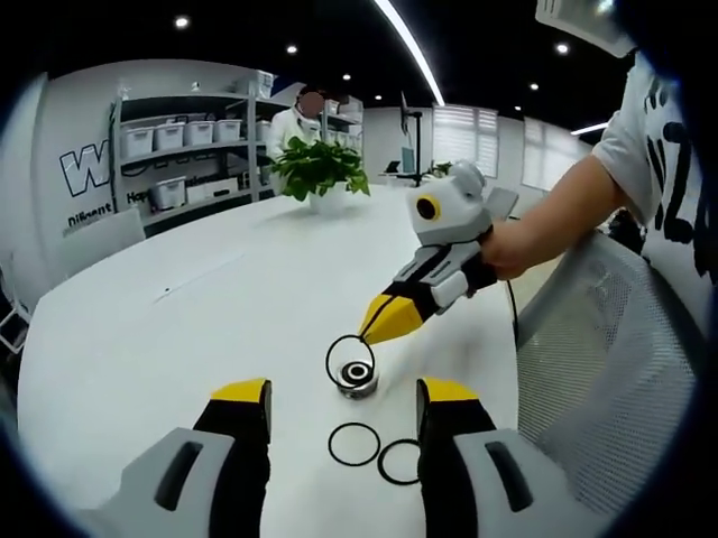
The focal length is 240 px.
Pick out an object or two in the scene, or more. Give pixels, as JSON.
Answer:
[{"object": "strip light", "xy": [410, 46]}, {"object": "person", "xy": [294, 122]}]

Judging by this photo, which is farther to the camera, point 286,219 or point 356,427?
point 286,219

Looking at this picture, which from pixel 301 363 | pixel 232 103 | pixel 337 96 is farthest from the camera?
pixel 337 96

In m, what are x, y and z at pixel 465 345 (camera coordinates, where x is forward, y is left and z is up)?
(0.271, -0.142, -0.092)

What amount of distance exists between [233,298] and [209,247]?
0.332 metres

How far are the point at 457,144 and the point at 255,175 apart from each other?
14.856 ft

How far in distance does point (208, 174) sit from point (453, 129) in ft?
16.624

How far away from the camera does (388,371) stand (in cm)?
24.1

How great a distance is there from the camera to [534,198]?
4083 mm

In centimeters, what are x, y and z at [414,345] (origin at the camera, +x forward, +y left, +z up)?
(27.6, -7.4, -8.9)

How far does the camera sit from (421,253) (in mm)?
254

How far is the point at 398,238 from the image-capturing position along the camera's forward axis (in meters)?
0.641

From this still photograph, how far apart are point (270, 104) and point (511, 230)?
302.1cm

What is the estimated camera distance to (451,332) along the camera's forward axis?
29.6 centimetres

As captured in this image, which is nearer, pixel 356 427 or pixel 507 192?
pixel 356 427

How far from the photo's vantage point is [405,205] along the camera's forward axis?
43.47 inches

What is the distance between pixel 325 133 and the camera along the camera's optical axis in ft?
10.674

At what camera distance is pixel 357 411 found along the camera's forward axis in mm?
195
